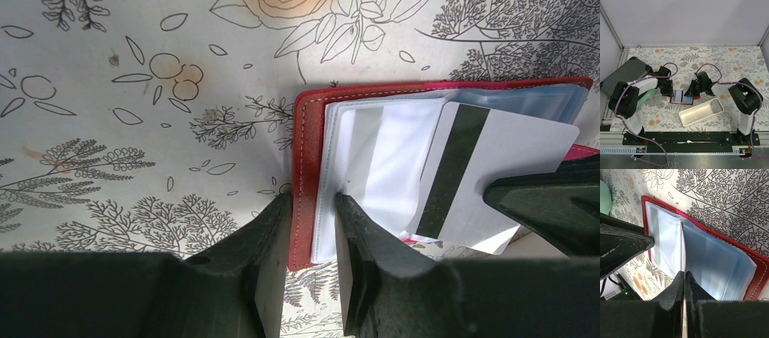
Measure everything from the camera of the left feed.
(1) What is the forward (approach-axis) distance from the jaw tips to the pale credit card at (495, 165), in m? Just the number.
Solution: 0.015
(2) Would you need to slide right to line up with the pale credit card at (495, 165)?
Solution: yes
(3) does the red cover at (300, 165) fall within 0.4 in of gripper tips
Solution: no
